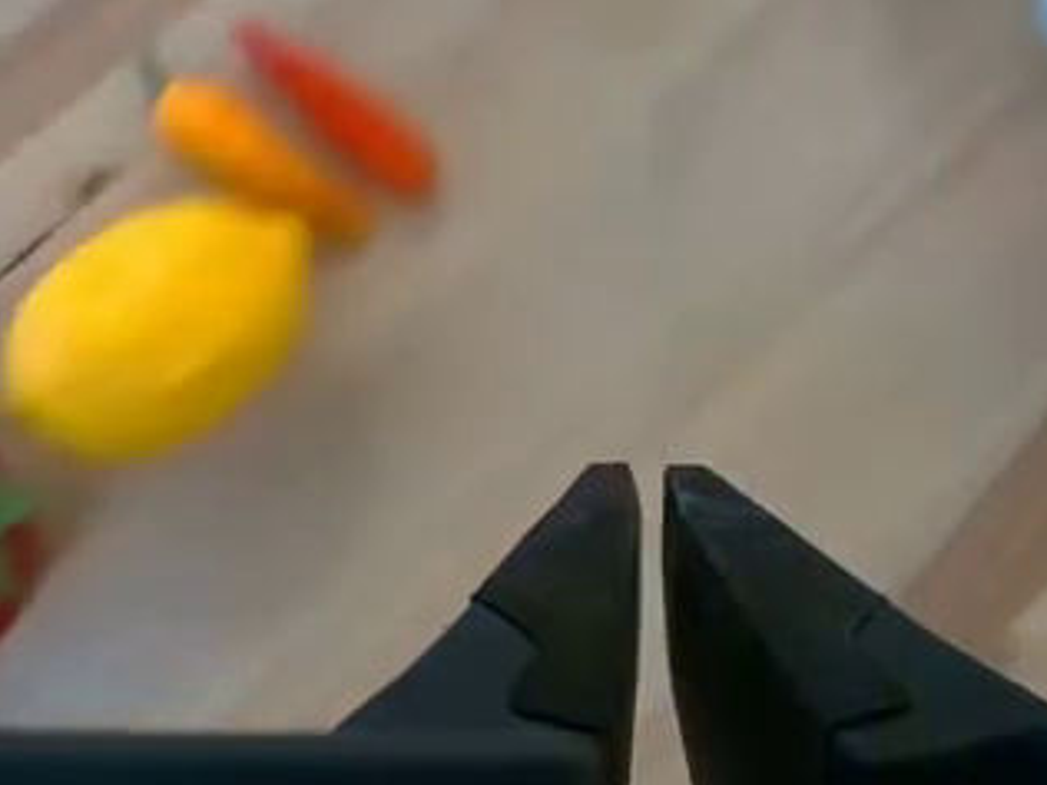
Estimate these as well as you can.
Please report the distance between the lens and the yellow lemon at column 160, row 322. Answer in a sentence.

Looking through the camera, the yellow lemon at column 160, row 322 is about 8.4 inches away.

Hey, how wide's the yellow lemon at column 160, row 322? Answer in a sentence.

The yellow lemon at column 160, row 322 measures 1.7 inches across.

Guess the length of the yellow lemon at column 160, row 322. Answer in a sentence.

The physical length of the yellow lemon at column 160, row 322 comes to roughly 2.7 inches.

